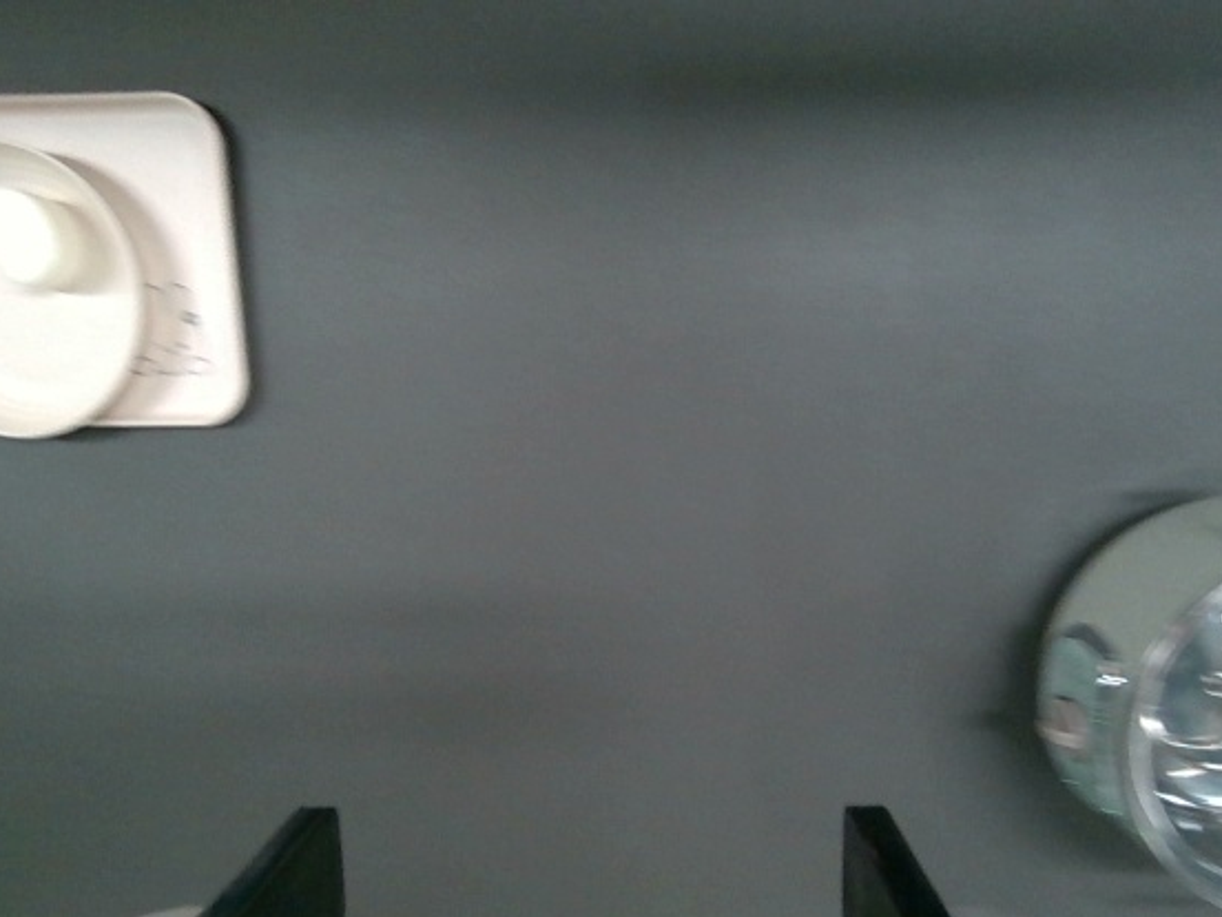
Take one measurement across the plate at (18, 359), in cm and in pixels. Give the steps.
True size ≈ 19.6 cm
Edge pixels: (30, 151), (30, 437)
Size in pixels = 437 - 151 = 286 px
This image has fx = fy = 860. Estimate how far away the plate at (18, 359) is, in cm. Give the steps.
Depth = focal length · true size / size in pixels = 860 · 19.6 / 286 = 58.9 cm
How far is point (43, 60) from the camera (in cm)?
57.5
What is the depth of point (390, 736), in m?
0.661
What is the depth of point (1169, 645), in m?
0.475
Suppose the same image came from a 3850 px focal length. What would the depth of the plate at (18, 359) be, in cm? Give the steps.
Depth = focal length · true size / size in pixels = 3850 · 19.6 / 286 = 263.8 cm
